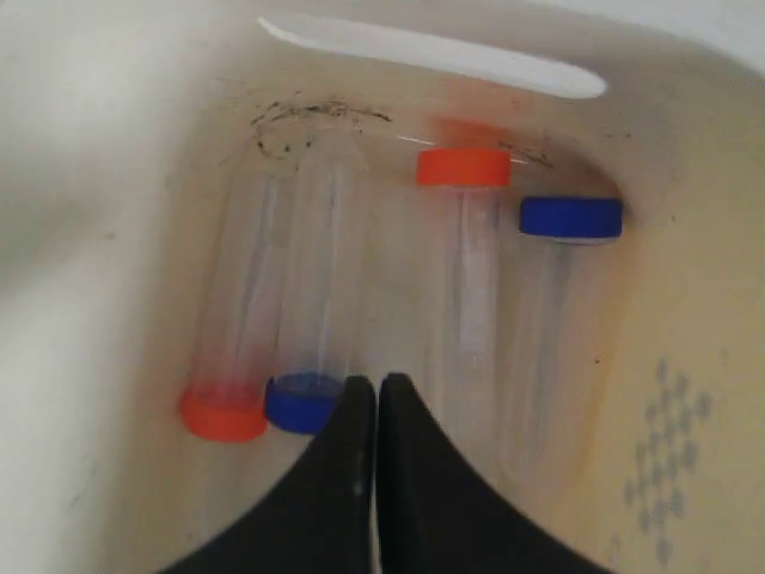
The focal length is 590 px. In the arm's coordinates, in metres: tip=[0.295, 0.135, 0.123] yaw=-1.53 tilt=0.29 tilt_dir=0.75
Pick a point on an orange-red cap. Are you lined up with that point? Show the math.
Orange-red cap: at (442, 166)
Going straight down, the gripper lands at: (432, 296)
Gap right in the picture ≈ 0.004 m
Gap up in the picture ≈ 0.053 m
Picture right, in the arm's axes = (cos(yaw), sin(yaw)) = (cos(-1.53), sin(-1.53)) = (0.041, -0.999)
Picture up, in the arm's axes = (-sin(yaw), cos(yaw)) = (0.999, 0.041)
Move = gap right * picture right + gap up * picture up = 0.004 * (0.041, -0.999) + 0.053 * (0.999, 0.041) = (0.053, -0.002) m
New position = tip + move = (0.295, 0.135) + (0.053, -0.002) = (0.348, 0.133) m
Distance to move = sqrt(0.053^2 + (-0.002)^2) = 0.053 m
Lined up (within 0.02 m)? 0.053 >= 0.02, so no
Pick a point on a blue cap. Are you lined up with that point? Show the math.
Blue cap: at (301, 400)
Going straight down, the gripper lands at: (432, 296)
Gap right in the picture ≈ -0.053 m
Gap up in the picture ≈ -0.046 m
Picture right, in the arm's axes = (cos(yaw), sin(yaw)) = (cos(-1.53), sin(-1.53)) = (0.041, -0.999)
Picture up, in the arm's axes = (-sin(yaw), cos(yaw)) = (0.999, 0.041)
Move = gap right * picture right + gap up * picture up = -0.053 * (0.041, -0.999) + (-0.046) * (0.999, 0.041) = (-0.048, 0.051) m
New position = tip + move = (0.295, 0.135) + (-0.048, 0.051) = (0.247, 0.186) m
Distance to move = sqrt((-0.048)^2 + 0.051^2) = 0.070 m
Lined up (within 0.02 m)? 0.070 >= 0.02, so no
